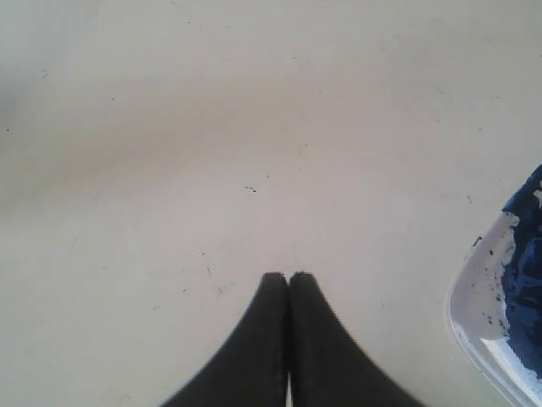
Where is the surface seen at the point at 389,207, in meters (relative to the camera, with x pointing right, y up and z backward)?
(0.075, -0.003, -0.302)

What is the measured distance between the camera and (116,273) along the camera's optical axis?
0.28 m

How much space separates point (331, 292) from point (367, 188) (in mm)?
84

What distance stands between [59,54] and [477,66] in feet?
1.28

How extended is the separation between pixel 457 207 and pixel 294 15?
0.29 m

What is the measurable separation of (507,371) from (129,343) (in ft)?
0.61

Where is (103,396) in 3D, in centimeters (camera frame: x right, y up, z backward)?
(-8.0, -9.3, -23.7)

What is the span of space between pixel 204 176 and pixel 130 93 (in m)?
0.13

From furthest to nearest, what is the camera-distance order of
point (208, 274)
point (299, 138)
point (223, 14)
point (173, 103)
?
point (223, 14)
point (173, 103)
point (299, 138)
point (208, 274)

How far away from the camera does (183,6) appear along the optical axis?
524 mm

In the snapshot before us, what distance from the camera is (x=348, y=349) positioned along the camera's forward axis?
83 millimetres

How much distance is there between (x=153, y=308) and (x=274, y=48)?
0.925 feet

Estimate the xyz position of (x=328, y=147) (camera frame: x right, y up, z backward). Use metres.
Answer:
(0.042, 0.042, -0.346)

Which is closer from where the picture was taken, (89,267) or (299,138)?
(89,267)

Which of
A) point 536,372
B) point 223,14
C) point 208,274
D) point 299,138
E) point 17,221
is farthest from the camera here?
point 223,14

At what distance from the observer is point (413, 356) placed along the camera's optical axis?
23.7 centimetres

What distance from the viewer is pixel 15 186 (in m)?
0.34

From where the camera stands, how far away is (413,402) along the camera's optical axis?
68mm

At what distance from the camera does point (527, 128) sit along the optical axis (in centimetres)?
34.4

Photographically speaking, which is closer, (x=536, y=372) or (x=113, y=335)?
(x=536, y=372)

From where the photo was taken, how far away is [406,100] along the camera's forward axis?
37.8 centimetres

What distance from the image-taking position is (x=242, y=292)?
0.27 metres

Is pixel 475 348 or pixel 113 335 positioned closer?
pixel 475 348
